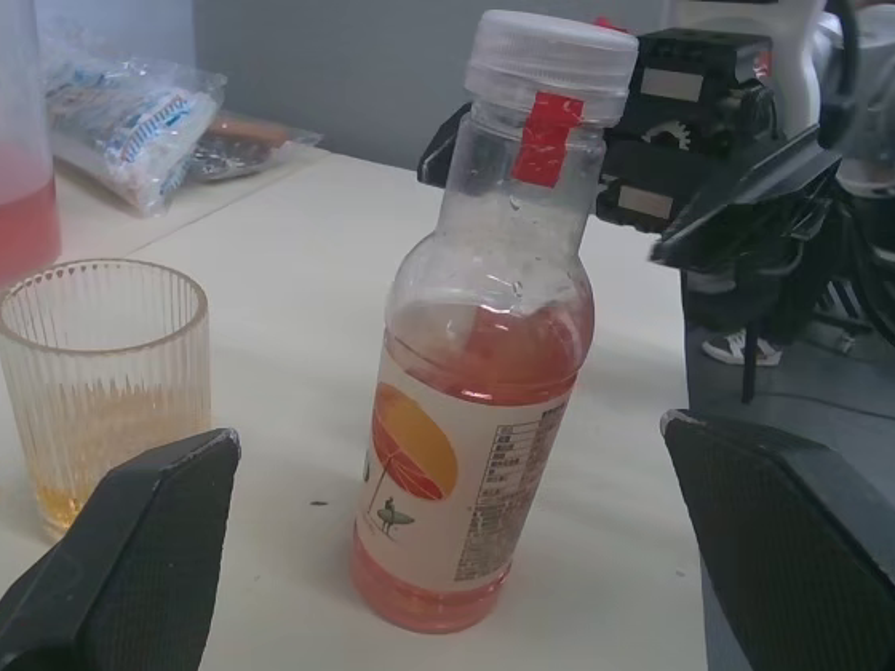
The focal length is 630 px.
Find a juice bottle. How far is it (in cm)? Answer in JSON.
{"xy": [488, 331], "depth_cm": 17.3}
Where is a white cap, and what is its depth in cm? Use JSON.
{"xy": [528, 55], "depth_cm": 14.7}
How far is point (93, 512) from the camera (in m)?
0.069
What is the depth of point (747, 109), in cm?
18.8
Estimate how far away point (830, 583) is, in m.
0.064
